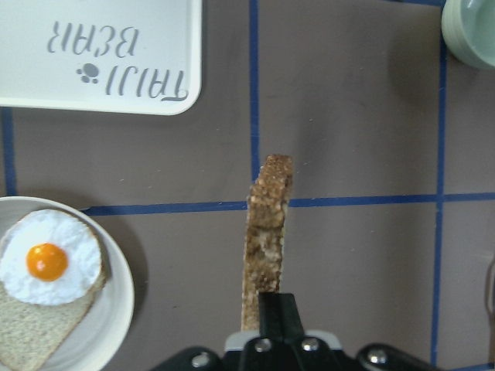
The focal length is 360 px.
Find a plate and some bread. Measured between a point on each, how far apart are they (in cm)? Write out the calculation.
Plate: pixel (97, 338), depth ≈ 36.7 cm
Bread: pixel (268, 197), depth ≈ 17.5 cm
Difference across the image ≈ 22.3 cm
Depth difference = 36.7 - 17.5 = 19.2 cm
Total distance = √(difference across the image² + depth difference²) = √(22.3² + 19.2²) = 29.4 cm
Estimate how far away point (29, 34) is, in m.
0.338
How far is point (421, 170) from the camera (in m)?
0.443
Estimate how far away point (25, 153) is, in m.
0.348
